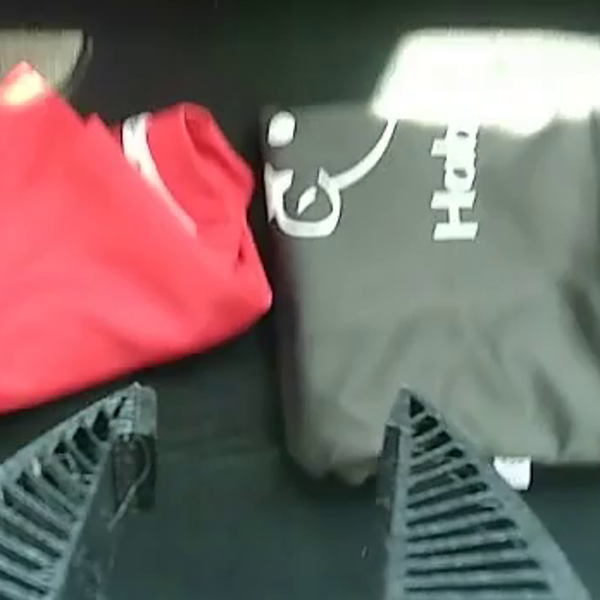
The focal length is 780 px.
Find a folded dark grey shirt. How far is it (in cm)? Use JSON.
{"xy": [476, 281], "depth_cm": 32.7}
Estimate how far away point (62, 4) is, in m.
0.369
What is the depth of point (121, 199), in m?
0.319
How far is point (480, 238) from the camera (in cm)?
33.5
